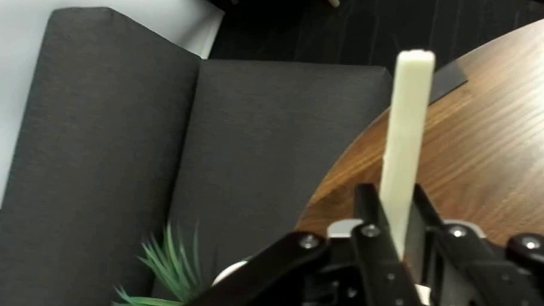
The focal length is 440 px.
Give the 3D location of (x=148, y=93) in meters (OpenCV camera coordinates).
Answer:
(-0.366, -0.177, 1.350)

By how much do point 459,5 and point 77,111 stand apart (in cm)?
124.4

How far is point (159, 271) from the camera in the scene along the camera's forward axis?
1114mm

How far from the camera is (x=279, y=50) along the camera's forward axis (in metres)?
1.807

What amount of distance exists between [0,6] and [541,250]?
1.440 m

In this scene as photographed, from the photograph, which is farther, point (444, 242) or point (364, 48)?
point (364, 48)

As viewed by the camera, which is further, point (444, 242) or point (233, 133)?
point (233, 133)

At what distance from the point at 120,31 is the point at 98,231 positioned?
0.578 metres

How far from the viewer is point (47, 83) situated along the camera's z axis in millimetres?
1287

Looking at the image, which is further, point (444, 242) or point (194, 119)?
point (194, 119)

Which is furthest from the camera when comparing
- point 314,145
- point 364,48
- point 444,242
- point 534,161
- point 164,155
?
point 364,48

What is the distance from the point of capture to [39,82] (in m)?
1.304

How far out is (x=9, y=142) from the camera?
128.8 centimetres

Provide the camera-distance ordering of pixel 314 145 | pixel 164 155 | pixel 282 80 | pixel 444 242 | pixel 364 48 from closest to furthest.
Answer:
pixel 444 242, pixel 314 145, pixel 282 80, pixel 164 155, pixel 364 48

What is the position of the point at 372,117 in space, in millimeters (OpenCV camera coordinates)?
(268, -93, 1148)

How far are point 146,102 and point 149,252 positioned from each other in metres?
0.462

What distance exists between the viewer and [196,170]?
4.565ft

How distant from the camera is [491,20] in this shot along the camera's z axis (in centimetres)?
138.5

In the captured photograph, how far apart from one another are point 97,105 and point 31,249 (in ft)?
1.383

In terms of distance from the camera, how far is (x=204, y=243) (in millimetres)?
1312

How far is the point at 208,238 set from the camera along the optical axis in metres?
1.308

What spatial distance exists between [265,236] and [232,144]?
0.301 m

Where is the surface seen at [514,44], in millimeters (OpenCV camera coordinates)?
(227, -102, 396)
